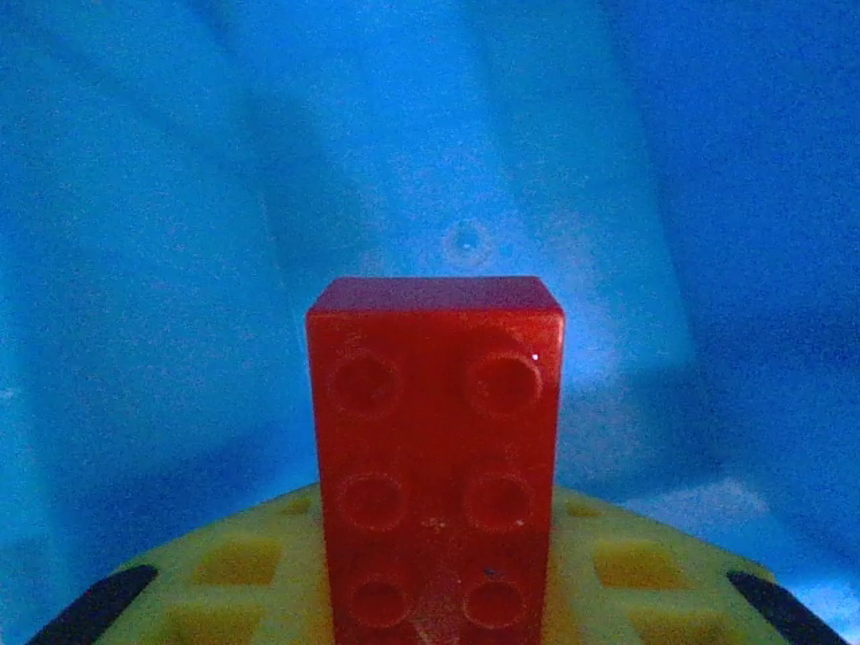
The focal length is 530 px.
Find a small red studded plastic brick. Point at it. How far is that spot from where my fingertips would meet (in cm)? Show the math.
Where the fingertips would meet: at (437, 513), depth ≈ 9.3 cm
Small red studded plastic brick: at (434, 370), depth ≈ 6.0 cm
Ahead = object depth - fingertip depth = 6.0 - 9.3 = -3.3 cm
Right of the fingertips ≈ -0.1 cm
Down from the fingertips ≈ -2.9 cm
Distance = √(ahead² + right² + down²) = √((-3.3)² + (-0.1)² + (-2.9)²) = 4.4 cm
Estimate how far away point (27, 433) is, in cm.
7.4
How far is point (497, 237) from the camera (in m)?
0.17
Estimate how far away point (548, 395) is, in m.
0.06
